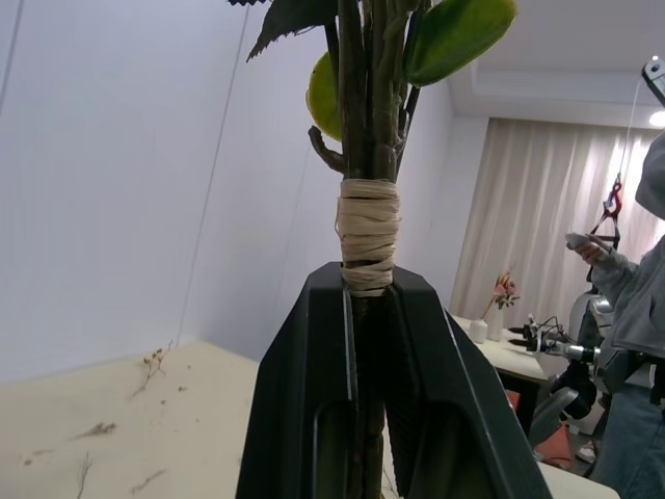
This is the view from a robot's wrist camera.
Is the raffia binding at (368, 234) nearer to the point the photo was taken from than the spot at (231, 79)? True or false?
true
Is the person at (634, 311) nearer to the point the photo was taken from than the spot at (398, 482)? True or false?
false
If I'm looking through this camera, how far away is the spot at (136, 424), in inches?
approx. 19.9 inches
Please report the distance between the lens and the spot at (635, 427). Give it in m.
approx. 0.982 metres
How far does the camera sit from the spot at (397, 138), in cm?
approx. 8.2 centimetres
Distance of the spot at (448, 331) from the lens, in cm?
approx. 6.8 centimetres
